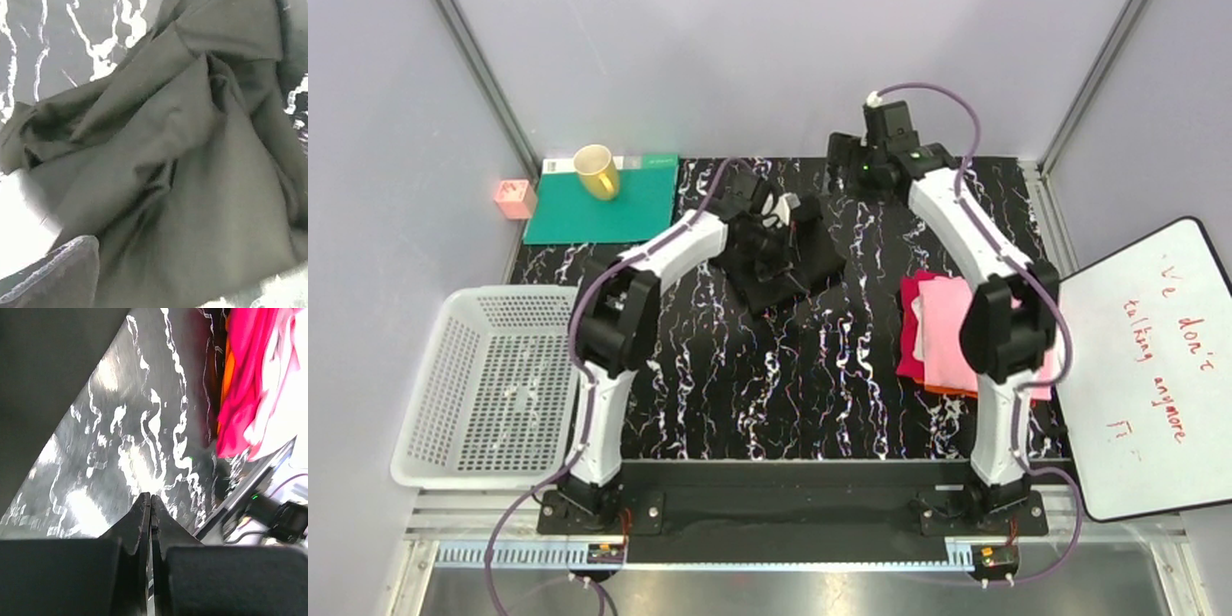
The rumpled shirt at (178,151) sits 25 centimeters from the camera.
Pixel (195,50) sits 29 centimeters from the camera.
Pixel (262,298) sits 32 centimeters from the camera.
Pixel (304,219) sits 29 centimeters from the camera.
Pixel (271,289) sits 32 centimeters from the camera.
Pixel (284,68) sits 31 centimeters from the camera.
